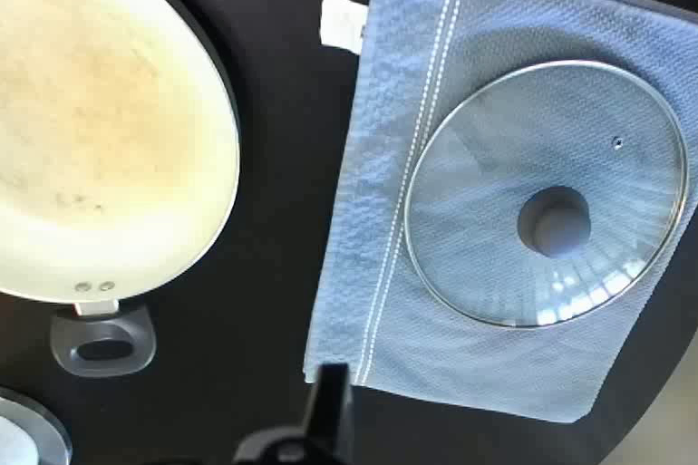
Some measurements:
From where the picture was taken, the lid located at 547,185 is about 59.8 centimeters away.
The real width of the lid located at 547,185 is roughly 26.3 centimeters.
